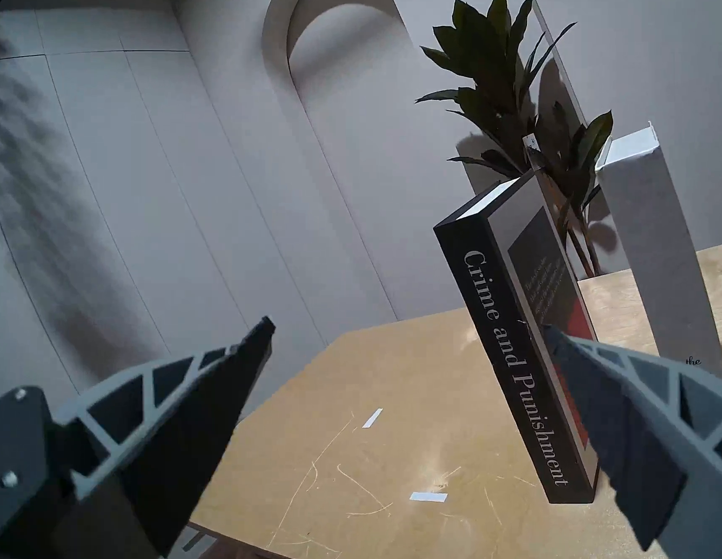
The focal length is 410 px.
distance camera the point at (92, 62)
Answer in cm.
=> 173.0 cm
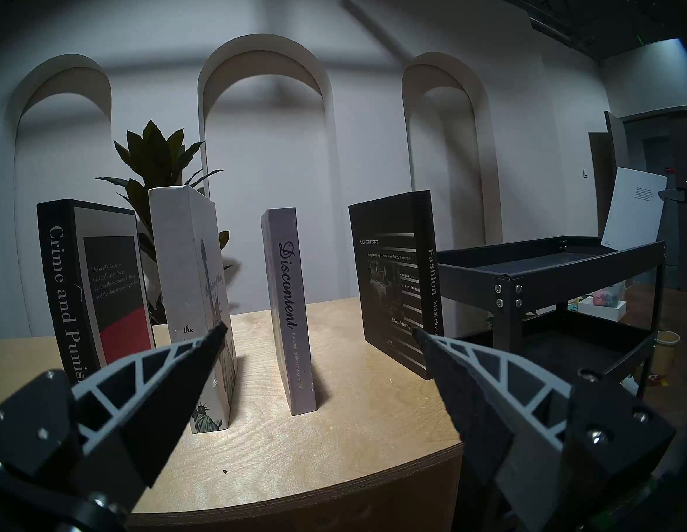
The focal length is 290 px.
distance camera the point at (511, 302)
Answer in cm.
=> 37.9 cm
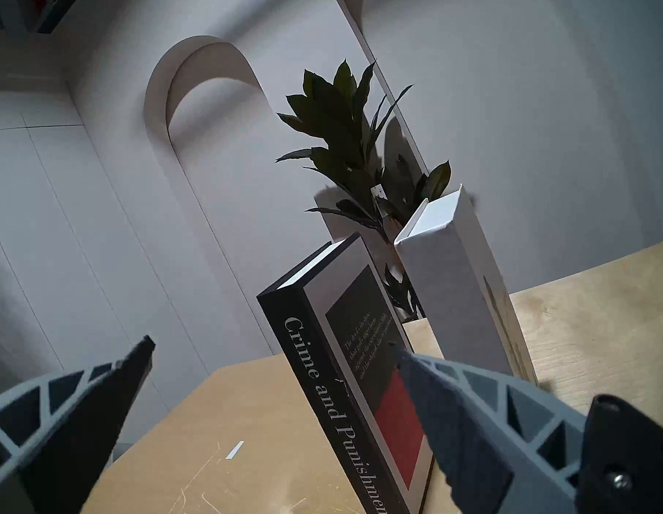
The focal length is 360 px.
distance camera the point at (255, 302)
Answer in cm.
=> 223.2 cm
